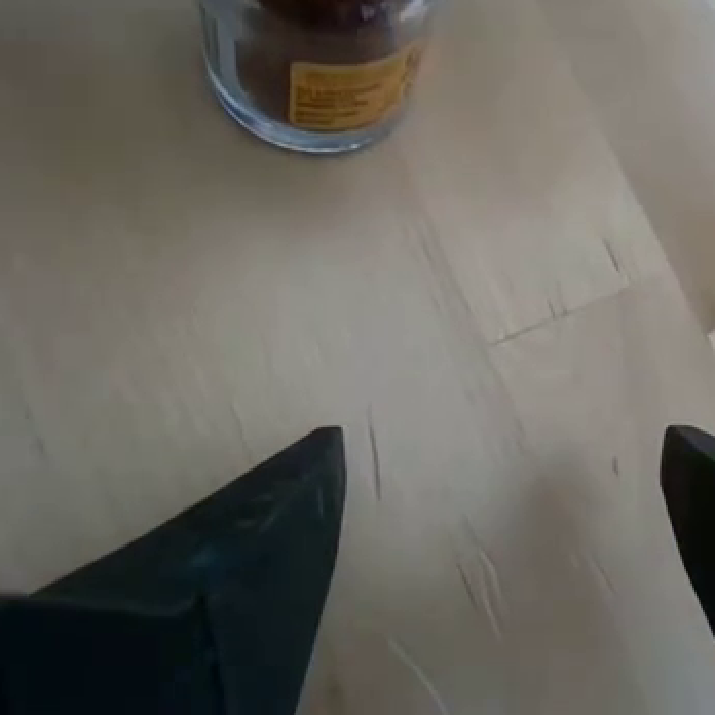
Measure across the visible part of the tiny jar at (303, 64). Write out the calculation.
Actual span ~ 4.0 cm
Edge pixels: (206, 64), (418, 64)
Span in pixels = 418 - 206 = 212 px
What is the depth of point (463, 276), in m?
0.135
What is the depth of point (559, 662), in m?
0.118
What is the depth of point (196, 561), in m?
0.061
